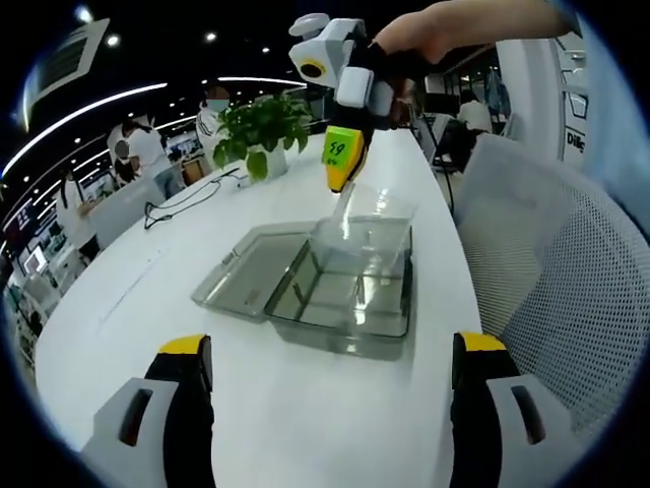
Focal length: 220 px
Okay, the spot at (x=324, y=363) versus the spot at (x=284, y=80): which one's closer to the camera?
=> The spot at (x=324, y=363), by the look of it.
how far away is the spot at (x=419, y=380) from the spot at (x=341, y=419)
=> The distance is about 69 mm.
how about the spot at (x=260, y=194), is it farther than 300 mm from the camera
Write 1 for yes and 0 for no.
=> 1
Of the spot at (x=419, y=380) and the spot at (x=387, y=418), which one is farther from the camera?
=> The spot at (x=419, y=380) is farther.
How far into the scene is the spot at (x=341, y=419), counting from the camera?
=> 120 mm from the camera.
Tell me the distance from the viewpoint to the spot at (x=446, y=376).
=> Around 131 mm.
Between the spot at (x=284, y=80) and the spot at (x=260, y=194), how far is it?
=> About 5141 mm.
